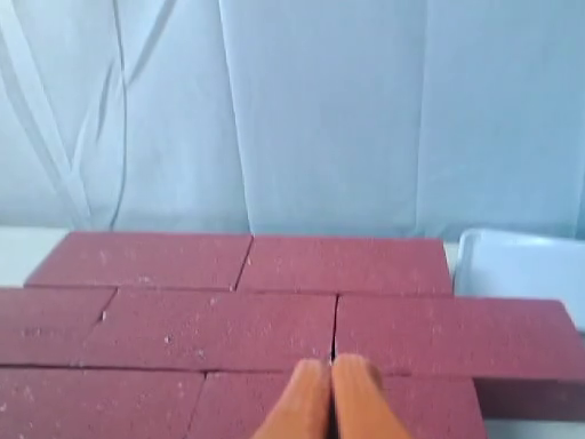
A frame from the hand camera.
What is the fingertip distance to the dark-red speckled rectangular brick @ (x=525, y=354)?
A: 9.6 centimetres
B: 44.4 centimetres
C: 4.5 centimetres
D: 20.6 centimetres
-> B: 44.4 centimetres
